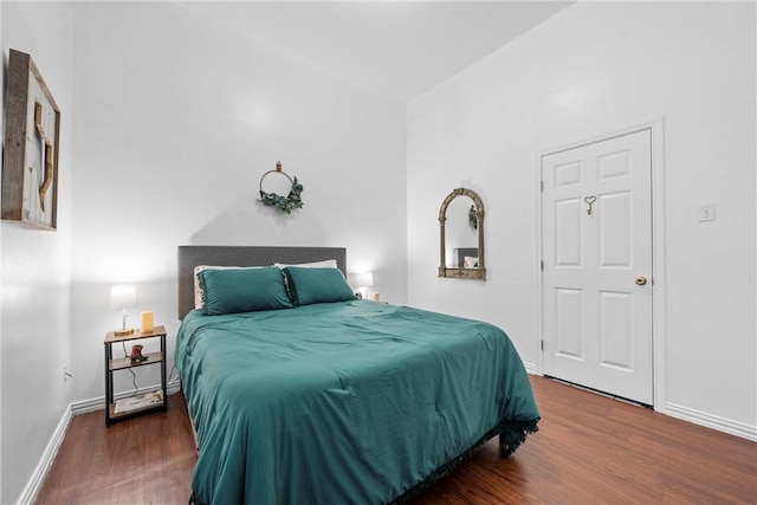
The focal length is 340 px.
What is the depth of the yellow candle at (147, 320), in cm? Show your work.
Opposite edges: (146, 311), (146, 333)
Actual span ≈ 16.2 cm
Span in pixels = 333 − 311 = 22 px
Depth = focal length × actual span / span in pixels = 340 × 16.2 / 22 = 250.4 cm
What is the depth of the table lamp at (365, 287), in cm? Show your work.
Opposite edges: (364, 272), (364, 299)
Actual span ≈ 31.1 cm
Span in pixels = 299 − 272 = 27 px
Depth = focal length × actual span / span in pixels = 340 × 31.1 / 27 = 391.6 cm
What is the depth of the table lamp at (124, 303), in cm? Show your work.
Opposite edges: (124, 284), (124, 333)
Actual span ≈ 34.8 cm
Span in pixels = 333 − 284 = 49 px
Depth = focal length × actual span / span in pixels = 340 × 34.8 / 49 = 241.5 cm
